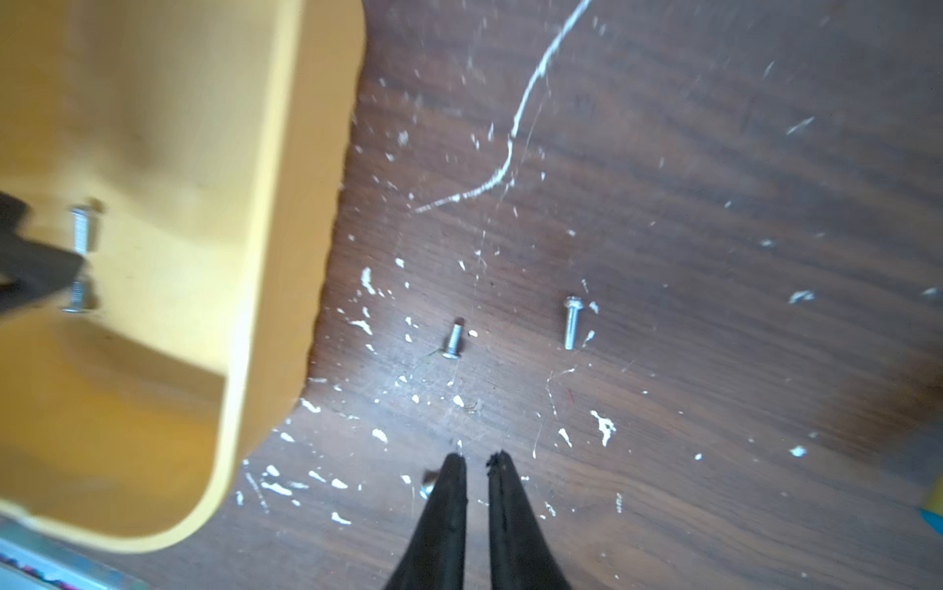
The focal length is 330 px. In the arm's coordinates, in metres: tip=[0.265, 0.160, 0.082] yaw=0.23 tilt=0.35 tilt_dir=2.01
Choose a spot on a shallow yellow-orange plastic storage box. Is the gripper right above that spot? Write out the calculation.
Shallow yellow-orange plastic storage box: pixel (175, 109)
Spot straight below the gripper: (484, 376)
Offset right in the image ~ -0.153 m
Offset up in the image ~ 0.123 m
Image right, in the arm's axes = (cos(yaw), sin(yaw)) = (cos(0.23), sin(0.23)) = (0.974, 0.228)
Image up, in the arm's axes = (-sin(yaw), cos(yaw)) = (-0.228, 0.974)
Move = offset right * image right + offset up * image up = -0.153 * (0.974, 0.228) + 0.123 * (-0.228, 0.974) = (-0.177, 0.085) m
Goal = tip + move = (0.265, 0.160) + (-0.177, 0.085) = (0.088, 0.245) m
Length of the move = sqrt((-0.177)**2 + 0.085**2) = 0.196 m
Lined up (within 0.02 m)? 0.196 >= 0.02, so no
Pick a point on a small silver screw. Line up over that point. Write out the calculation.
Small silver screw: pixel (574, 304)
Spot straight below the gripper: (484, 376)
Offset right in the image ~ 0.043 m
Offset up in the image ~ 0.037 m
Image right, in the arm's axes = (cos(yaw), sin(yaw)) = (cos(0.23), sin(0.23)) = (0.974, 0.228)
Image up, in the arm's axes = (-sin(yaw), cos(yaw)) = (-0.228, 0.974)
Move = offset right * image right + offset up * image up = 0.043 * (0.974, 0.228) + 0.037 * (-0.228, 0.974) = (0.033, 0.046) m
Goal = tip + move = (0.265, 0.160) + (0.033, 0.046) = (0.298, 0.206) m
Length of the move = sqrt(0.033**2 + 0.046**2) = 0.057 m
Already lined up (within 0.02 m)? 0.057 >= 0.02, so no
